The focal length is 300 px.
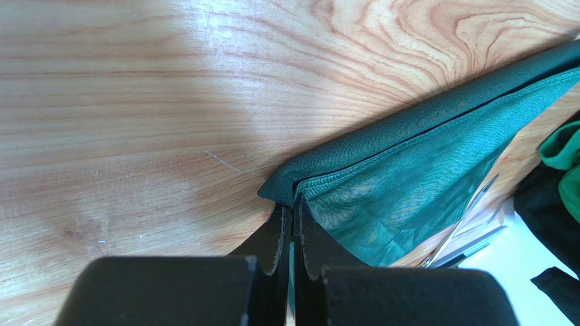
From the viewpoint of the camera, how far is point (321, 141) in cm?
13.6

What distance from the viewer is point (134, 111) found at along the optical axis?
8.3 centimetres

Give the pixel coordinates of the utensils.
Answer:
(466,212)

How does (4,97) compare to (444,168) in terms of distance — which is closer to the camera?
(4,97)

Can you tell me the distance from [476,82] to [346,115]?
91 millimetres

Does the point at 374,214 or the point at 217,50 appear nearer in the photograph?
the point at 217,50

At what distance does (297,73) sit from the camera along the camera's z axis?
0.339 feet

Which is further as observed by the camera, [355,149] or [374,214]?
[374,214]

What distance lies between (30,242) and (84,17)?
7.6 centimetres

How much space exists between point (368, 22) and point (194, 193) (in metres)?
0.09

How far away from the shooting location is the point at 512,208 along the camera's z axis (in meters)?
0.46

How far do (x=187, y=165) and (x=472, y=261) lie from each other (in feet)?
2.87

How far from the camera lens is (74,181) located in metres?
0.09

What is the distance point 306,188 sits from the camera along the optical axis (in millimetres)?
140

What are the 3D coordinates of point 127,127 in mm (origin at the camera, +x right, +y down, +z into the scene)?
(-49, -11, 85)

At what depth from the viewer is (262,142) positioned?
116 millimetres

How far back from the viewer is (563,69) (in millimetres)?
193

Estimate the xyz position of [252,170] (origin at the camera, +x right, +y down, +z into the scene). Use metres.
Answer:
(-0.018, 0.002, 0.125)
